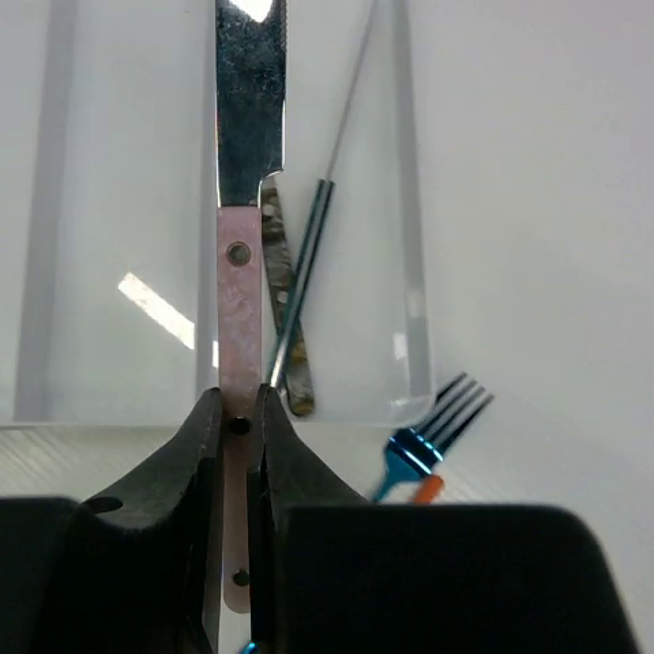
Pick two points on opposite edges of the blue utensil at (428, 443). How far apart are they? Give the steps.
True size ≈ 2.1 cm
Opposite edges: (408, 426), (442, 456)
Apparent size = √((442 − 408)² + (456 − 426)²) = 45 px
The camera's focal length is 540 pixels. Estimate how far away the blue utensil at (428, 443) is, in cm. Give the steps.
Distance = focal length × true size ÷ apparent size = 540 × 2.1 ÷ 45 = 25.2 cm
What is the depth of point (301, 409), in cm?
25.1
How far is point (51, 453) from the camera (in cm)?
26.2
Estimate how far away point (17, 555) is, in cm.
3.2
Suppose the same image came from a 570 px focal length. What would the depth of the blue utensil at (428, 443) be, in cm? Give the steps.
Distance = focal length × true size ÷ apparent size = 570 × 2.1 ÷ 45 = 26.6 cm
